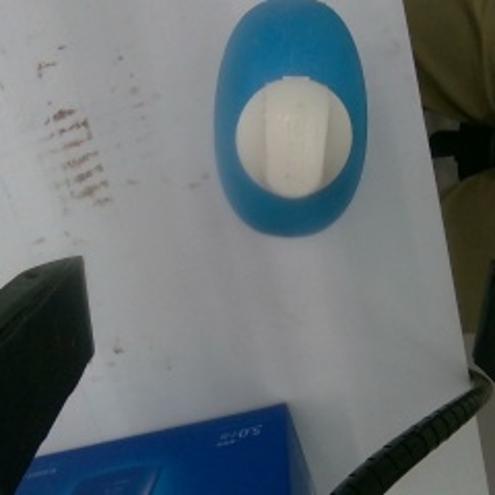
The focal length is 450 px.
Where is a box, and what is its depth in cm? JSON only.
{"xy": [225, 456], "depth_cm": 31.9}
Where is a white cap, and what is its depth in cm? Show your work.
Pixel: (293, 124)
Opposite edges: (252, 178), (335, 95)
Apparent span = √((335 - 252)² + (178 - 95)²) = 117 px
Real span ≈ 3.3 cm
Depth = focal length × real span / apparent span = 450 × 3.3 / 117 = 12.7 cm
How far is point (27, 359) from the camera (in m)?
0.071
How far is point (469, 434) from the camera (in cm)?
35.5
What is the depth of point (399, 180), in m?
0.322
